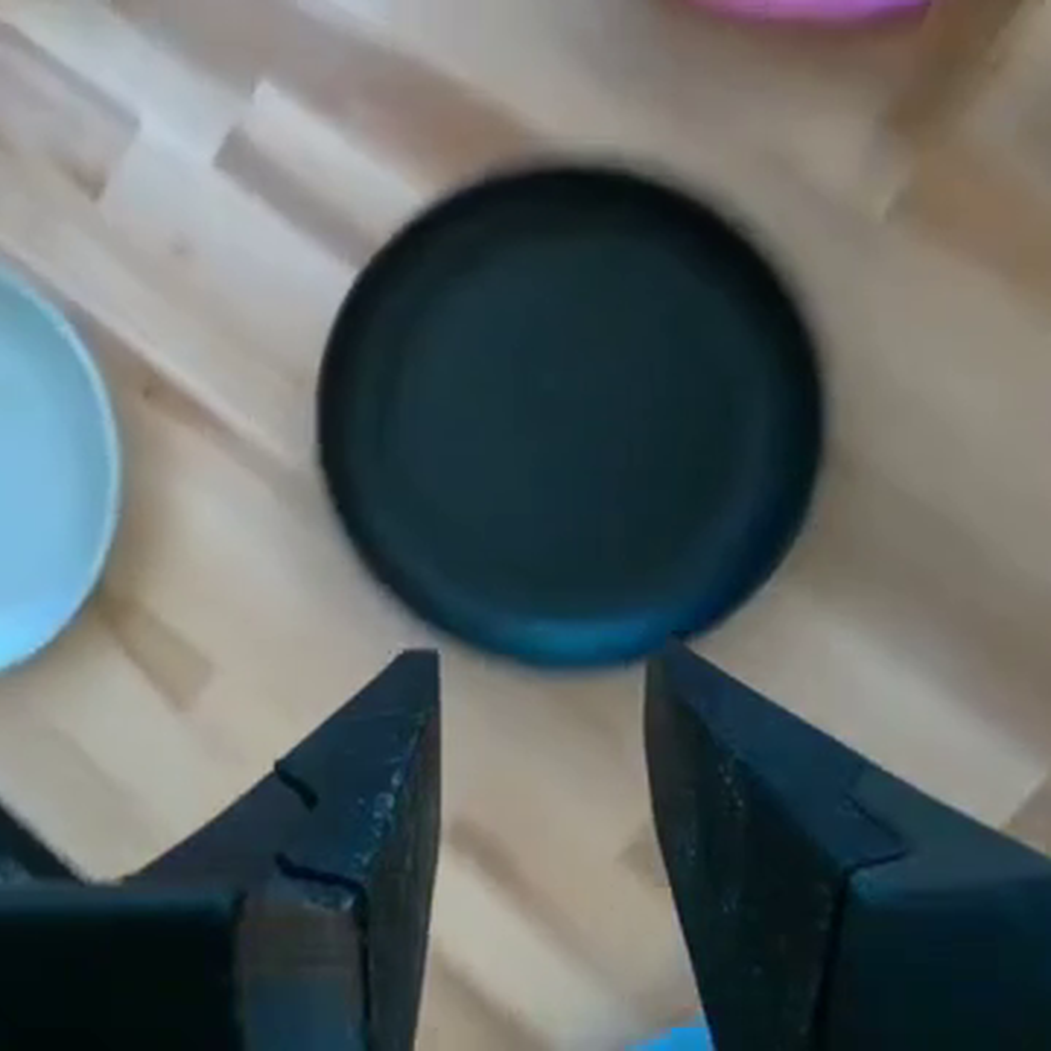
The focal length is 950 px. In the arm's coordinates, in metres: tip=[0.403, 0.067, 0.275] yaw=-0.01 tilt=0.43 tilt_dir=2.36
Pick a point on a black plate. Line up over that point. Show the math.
Black plate: pixel (570, 410)
Going straight down, the gripper lands at: (703, 534)
Gap right in the image ≈ -0.052 m
Gap up in the image ≈ 0.048 m
Image right, in the arm's axes = (cos(yaw), sin(yaw)) = (cos(-0.01), sin(-0.01)) = (1.000, -0.010)
Image up, in the arm's axes = (-sin(yaw), cos(yaw)) = (0.010, 1.000)
Move = gap right × image right + gap up × image up = -0.052 × (1.000, -0.010) + 0.048 × (0.010, 1.000) = (-0.052, 0.049) m
Goal = tip + move = (0.403, 0.067) + (-0.052, 0.049) = (0.351, 0.116) m
Length of the move = √((-0.052)² + 0.049²) = 0.071 m
Lined up to begin with (within 0.02 m)? 0.071 ≥ 0.02, so no
